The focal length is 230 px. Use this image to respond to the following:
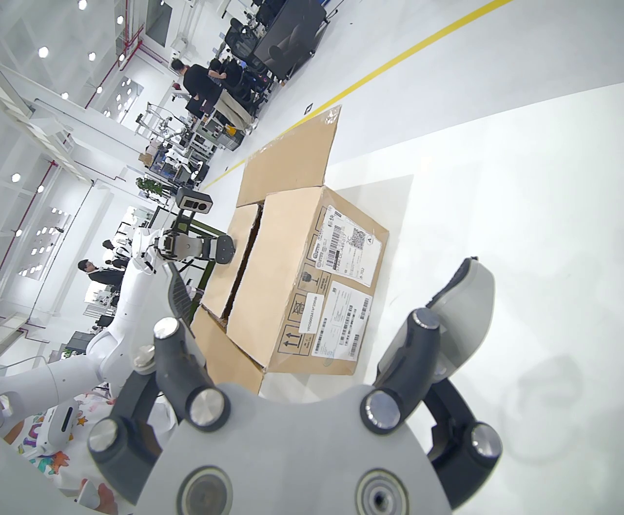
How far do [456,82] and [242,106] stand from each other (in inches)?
153.95

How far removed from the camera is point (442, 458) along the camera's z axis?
63 millimetres

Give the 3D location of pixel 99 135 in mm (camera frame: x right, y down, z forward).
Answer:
(-4125, -2339, 4542)

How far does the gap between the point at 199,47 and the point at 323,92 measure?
480.9cm

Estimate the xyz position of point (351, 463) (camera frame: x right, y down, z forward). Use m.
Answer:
(0.011, 0.044, 0.046)

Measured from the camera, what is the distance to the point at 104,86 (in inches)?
207.80

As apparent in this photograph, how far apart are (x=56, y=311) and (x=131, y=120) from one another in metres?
4.753

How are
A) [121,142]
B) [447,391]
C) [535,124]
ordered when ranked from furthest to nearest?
[121,142] → [535,124] → [447,391]

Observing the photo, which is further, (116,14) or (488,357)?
(116,14)

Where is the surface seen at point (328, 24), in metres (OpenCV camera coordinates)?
(0.433, -3.436, 3.325)

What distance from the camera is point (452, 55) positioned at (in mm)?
1242

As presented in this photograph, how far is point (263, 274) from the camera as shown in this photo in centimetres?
32.7

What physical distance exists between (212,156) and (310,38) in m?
3.293

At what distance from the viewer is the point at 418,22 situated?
1613mm

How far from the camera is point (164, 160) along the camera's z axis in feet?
16.897

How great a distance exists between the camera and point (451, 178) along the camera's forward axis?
328 millimetres

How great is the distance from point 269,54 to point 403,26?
8.057 ft

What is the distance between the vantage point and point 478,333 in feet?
0.227

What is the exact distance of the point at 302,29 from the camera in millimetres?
3244

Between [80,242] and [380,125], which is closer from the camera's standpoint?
[380,125]

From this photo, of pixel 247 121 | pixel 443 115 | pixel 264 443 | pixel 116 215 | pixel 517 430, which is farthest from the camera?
pixel 116 215

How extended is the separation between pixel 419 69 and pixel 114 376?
6.893 ft

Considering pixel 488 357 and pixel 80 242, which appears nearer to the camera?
pixel 488 357
